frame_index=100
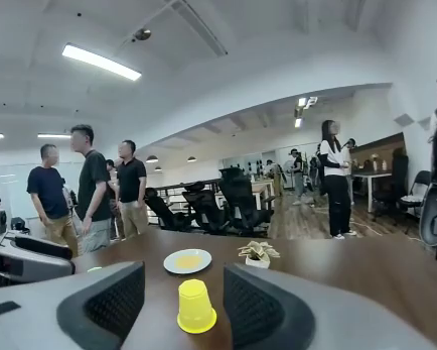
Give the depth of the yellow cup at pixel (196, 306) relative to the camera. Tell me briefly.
Looking through the camera, the yellow cup at pixel (196, 306) is about 0.20 metres away.
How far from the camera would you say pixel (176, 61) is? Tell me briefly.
From where the picture was taken, pixel (176, 61) is about 2.74 metres away.
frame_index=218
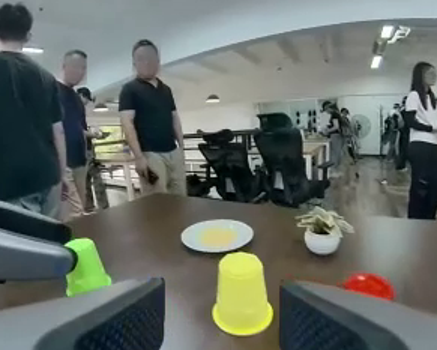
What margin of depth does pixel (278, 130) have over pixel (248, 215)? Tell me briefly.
The difference in camera distance, pixel (278, 130) minus pixel (248, 215), is 1.15 metres.
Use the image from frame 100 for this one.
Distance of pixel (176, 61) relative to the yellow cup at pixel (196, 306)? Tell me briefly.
Measured point to point, the yellow cup at pixel (196, 306) and pixel (176, 61) are 3.70 metres apart.
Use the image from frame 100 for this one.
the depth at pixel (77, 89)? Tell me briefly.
In camera coordinates, pixel (77, 89) has a depth of 2.40 metres.
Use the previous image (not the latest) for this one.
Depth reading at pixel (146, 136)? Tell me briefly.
From where the picture was taken, pixel (146, 136) is about 3.58 metres away.
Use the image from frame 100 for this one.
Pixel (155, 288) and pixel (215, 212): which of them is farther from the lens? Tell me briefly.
Of pixel (155, 288) and pixel (215, 212), the one farther from the camera is pixel (215, 212).
